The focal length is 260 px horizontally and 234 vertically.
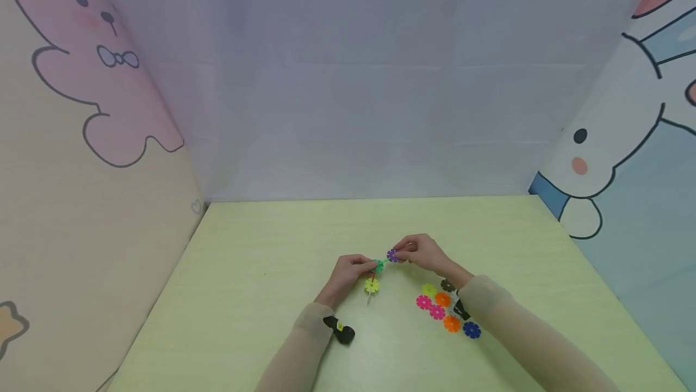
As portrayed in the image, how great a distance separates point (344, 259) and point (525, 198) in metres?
0.575

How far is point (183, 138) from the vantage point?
662mm

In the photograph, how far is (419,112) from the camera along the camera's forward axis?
618mm

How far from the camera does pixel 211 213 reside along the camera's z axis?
766mm

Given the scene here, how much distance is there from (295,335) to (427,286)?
303 millimetres

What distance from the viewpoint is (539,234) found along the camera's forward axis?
2.197 feet

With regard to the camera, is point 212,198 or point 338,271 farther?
point 212,198

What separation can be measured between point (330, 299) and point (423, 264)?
0.197 metres

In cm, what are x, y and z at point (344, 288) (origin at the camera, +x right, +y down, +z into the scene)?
(-1.0, 21.0, 52.9)

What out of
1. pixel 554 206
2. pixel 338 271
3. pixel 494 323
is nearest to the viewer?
pixel 494 323

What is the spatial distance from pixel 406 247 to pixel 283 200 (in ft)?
1.302

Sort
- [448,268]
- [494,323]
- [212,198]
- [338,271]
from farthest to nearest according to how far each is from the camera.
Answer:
[212,198]
[338,271]
[448,268]
[494,323]

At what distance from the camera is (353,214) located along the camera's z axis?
0.776 m

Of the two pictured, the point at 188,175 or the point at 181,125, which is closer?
the point at 181,125

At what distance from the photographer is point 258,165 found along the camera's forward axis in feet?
2.271

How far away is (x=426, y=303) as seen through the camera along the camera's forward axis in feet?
1.813

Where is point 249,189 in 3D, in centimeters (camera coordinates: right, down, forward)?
(-29.0, -2.2, 75.3)

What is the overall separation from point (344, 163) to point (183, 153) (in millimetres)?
426

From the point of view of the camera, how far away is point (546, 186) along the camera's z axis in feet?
2.351

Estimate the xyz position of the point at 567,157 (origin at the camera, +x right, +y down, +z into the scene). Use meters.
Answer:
(0.547, -0.105, 0.651)

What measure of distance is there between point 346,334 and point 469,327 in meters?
0.245

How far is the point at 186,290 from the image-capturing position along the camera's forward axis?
607 mm

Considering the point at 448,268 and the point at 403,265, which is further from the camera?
the point at 403,265
